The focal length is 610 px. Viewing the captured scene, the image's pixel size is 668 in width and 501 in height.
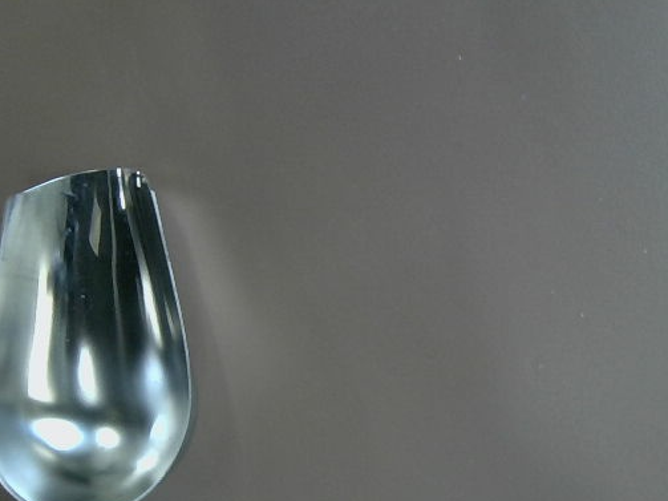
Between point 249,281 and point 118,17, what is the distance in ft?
0.43

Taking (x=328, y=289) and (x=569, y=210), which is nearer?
(x=569, y=210)

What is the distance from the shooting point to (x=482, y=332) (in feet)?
0.88

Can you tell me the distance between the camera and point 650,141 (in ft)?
0.81

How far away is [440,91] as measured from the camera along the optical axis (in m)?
0.26

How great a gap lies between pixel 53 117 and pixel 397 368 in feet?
0.65

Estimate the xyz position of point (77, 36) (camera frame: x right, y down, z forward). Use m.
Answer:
(-0.117, -0.098, 0.287)

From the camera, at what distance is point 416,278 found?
270 mm

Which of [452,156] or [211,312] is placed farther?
[211,312]

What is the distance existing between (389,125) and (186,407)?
0.16 m

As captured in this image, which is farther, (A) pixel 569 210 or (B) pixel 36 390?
(B) pixel 36 390

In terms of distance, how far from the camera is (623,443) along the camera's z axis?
0.26 m

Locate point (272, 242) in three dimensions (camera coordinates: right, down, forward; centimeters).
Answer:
(-2.8, -0.4, 28.0)

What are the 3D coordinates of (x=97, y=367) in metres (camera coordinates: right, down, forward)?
(-0.105, 0.052, 0.279)

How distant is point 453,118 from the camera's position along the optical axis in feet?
0.86

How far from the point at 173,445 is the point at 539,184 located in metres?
0.20

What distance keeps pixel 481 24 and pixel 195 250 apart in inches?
6.29

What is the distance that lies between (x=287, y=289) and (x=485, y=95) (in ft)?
0.40

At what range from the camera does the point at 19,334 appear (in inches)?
11.13

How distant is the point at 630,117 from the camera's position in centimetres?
24.8

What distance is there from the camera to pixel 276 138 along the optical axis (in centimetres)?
27.5
